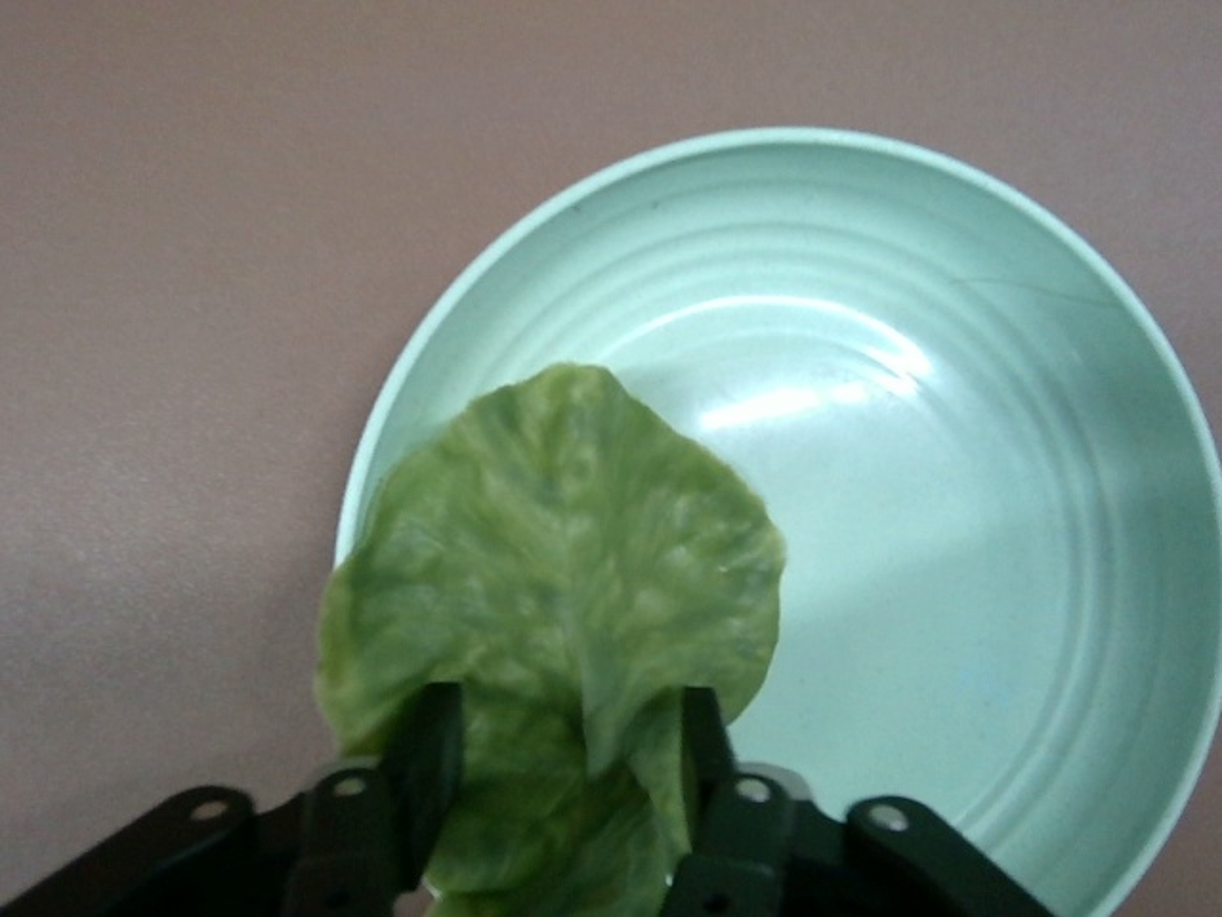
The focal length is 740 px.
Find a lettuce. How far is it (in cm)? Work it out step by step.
Pixel: (562, 558)
Opposite edges: (343, 563), (677, 715)
Size in the image = √((677 - 343)² + (715 - 563)²) = 367 px
Physical size ≈ 7.2 cm
Distance from the camera = focal length × physical size / size in the image = 740 × 7.2 / 367 = 14.5 cm
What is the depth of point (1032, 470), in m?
0.18
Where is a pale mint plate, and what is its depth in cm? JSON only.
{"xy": [961, 419], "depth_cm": 18.4}
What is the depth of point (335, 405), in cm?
17.2
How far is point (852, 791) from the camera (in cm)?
17.9
